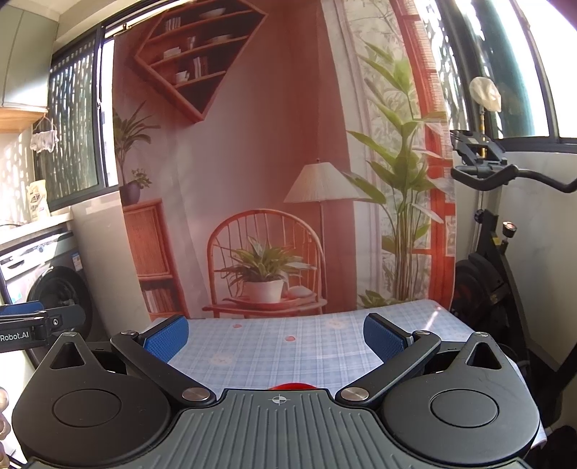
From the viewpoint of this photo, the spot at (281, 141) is 81.7cm away.
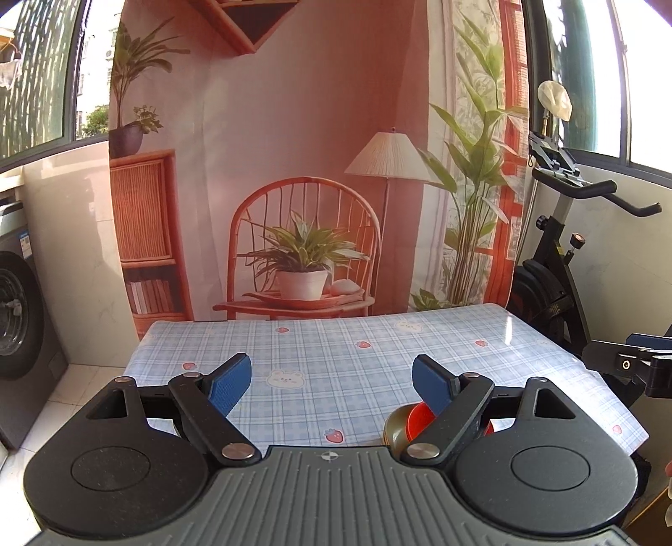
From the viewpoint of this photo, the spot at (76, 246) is 98.3cm away.
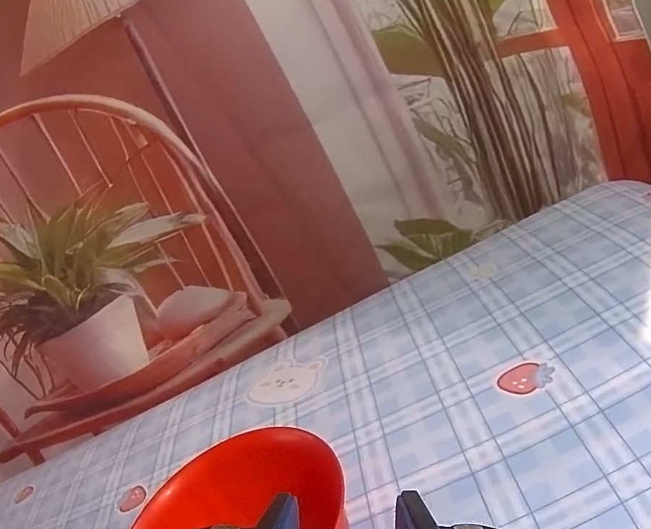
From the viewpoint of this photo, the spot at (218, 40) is 49.8cm away.
